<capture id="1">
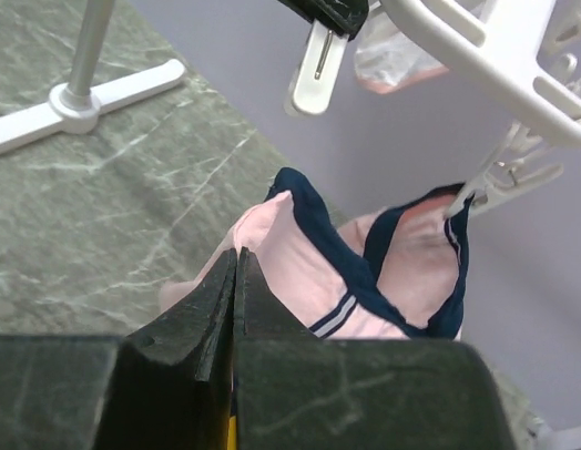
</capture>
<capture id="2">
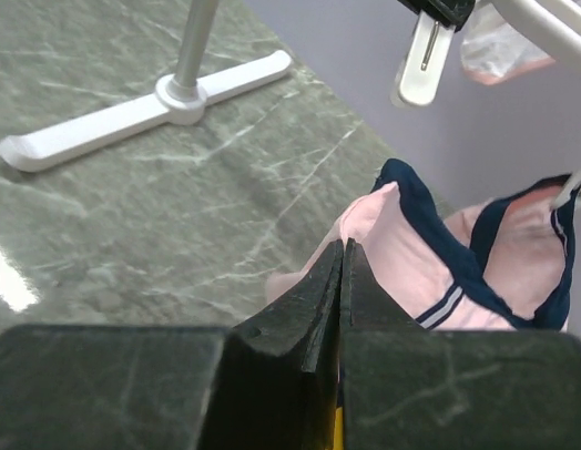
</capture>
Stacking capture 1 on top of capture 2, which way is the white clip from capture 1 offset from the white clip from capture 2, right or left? left
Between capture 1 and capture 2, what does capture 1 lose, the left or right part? left
